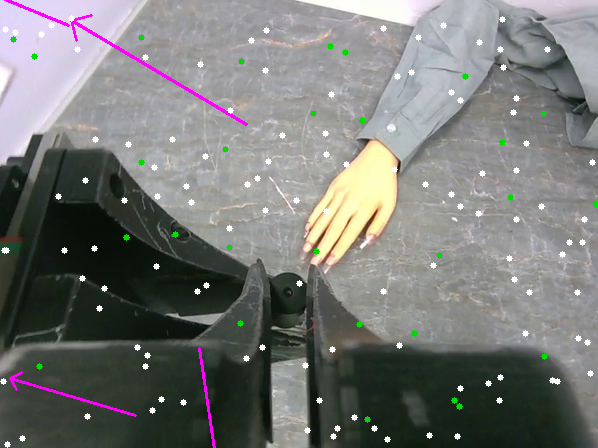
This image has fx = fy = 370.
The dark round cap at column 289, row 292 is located 1.1 cm from the end effector's fingertips.
